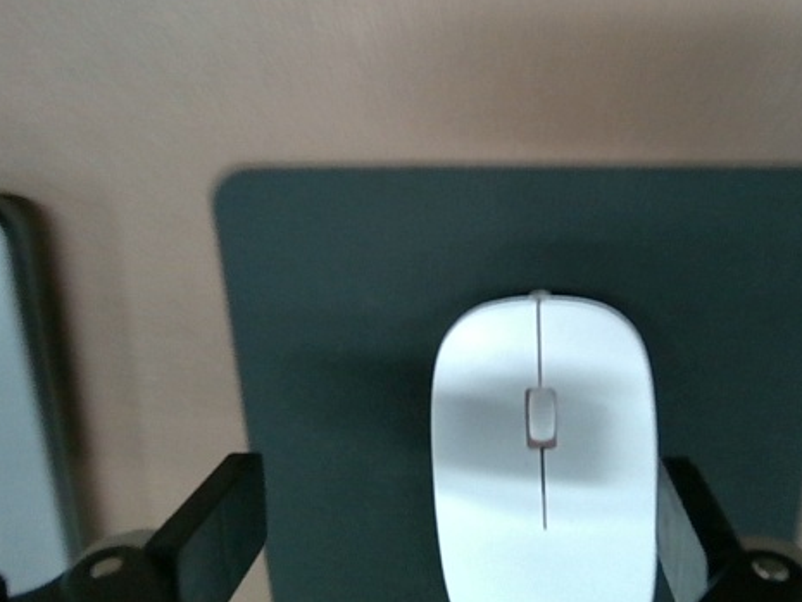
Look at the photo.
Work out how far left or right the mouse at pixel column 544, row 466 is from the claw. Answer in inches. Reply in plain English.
Something like 0.8 in right.

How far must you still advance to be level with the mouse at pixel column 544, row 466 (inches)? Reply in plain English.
Approximately 0.4 in.

